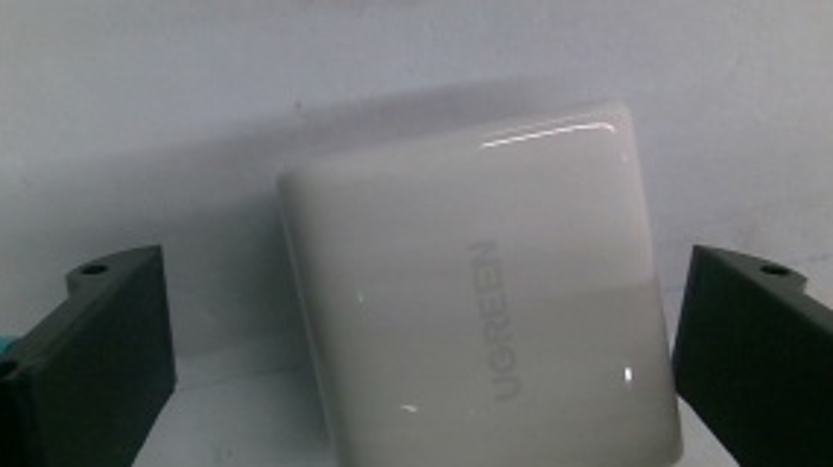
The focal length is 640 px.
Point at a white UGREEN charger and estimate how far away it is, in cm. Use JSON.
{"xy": [472, 246], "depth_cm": 7.5}
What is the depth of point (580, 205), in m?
0.075
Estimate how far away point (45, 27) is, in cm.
9.8
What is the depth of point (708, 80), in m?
0.104
